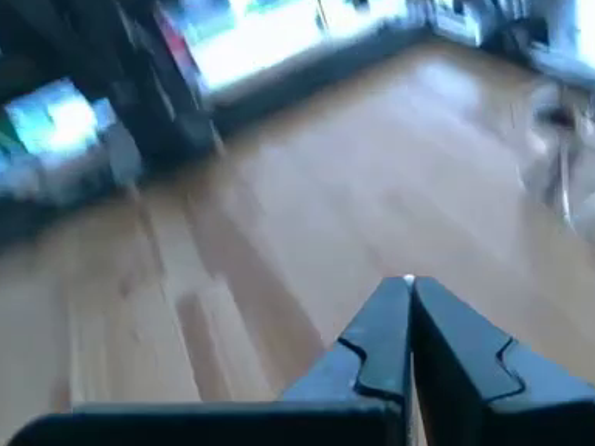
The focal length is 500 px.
Input: the point at (465,358) further from lens than the point at (42,395)
Output: No.
Input: How much distance separates the camera from the point at (481,352) in cm? Round it.
Output: Roughly 7 cm.
Input: Measured from the camera, is the point at (265,257) farther than the point at (203,90)?
Output: No.
